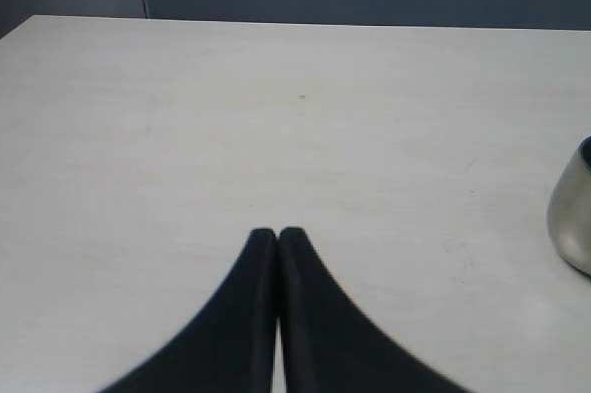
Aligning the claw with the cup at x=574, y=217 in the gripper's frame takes 20.0 cm to the right and 9.5 cm down.
